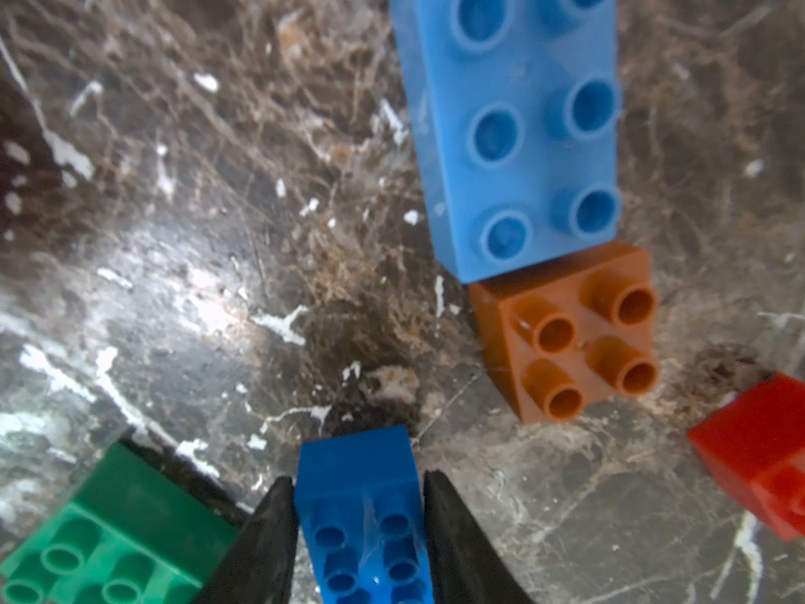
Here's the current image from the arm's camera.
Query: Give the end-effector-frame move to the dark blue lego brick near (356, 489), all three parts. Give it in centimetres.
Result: Left: 0.1 centimeters; up: 1.2 centimeters; back: 0.7 centimeters
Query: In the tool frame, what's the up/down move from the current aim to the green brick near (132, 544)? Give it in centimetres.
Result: Down: 0.1 centimeters
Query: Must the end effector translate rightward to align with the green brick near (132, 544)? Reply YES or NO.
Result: NO
